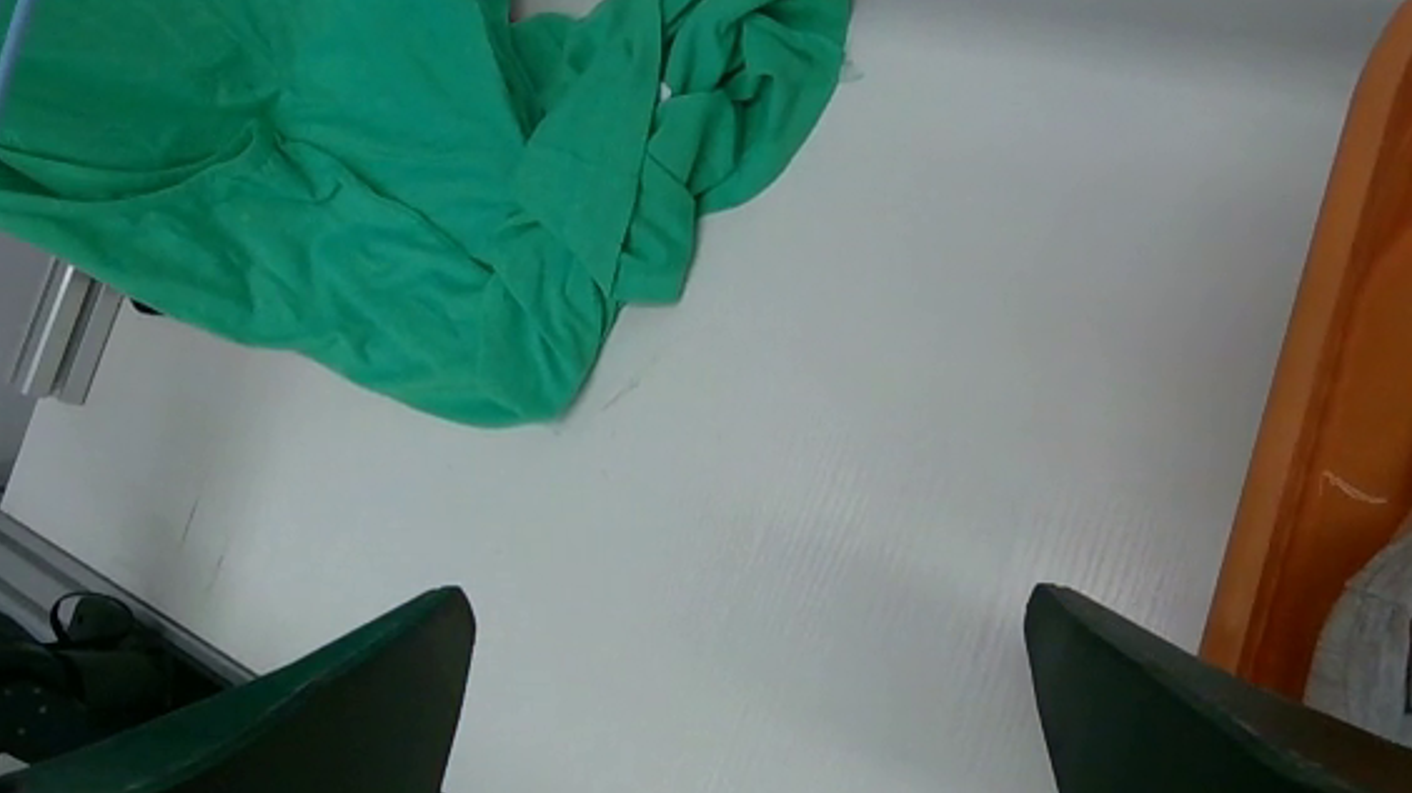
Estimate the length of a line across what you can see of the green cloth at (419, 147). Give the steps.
Actual size ≈ 35.2 cm
Edge pixels: (5, 110), (770, 180)
Size in pixels = sqrt((770 - 5)^2 + (180 - 110)^2) = 768 px
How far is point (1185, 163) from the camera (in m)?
0.407
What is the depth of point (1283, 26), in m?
0.399
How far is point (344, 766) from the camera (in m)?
0.106
